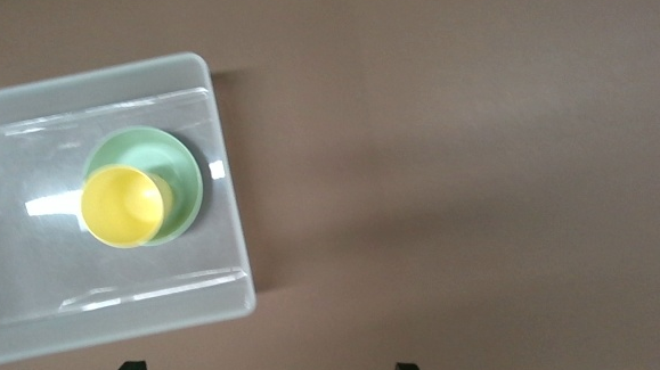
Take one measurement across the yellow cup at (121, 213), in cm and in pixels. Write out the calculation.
True size: about 8.1 cm
Opposite edges: (111, 245), (137, 169)
Size in pixels = sqrt((137 - 111)^2 + (245 - 169)^2) = 80 px
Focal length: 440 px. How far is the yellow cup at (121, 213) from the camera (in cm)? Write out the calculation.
Depth = focal length * true size / size in pixels = 440 * 8.1 / 80 = 44.5 cm
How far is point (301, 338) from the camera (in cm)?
52.0
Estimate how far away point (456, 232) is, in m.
0.512
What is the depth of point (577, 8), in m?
0.488
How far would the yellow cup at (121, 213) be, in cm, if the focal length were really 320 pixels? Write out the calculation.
Depth = focal length * true size / size in pixels = 320 * 8.1 / 80 = 32.4 cm
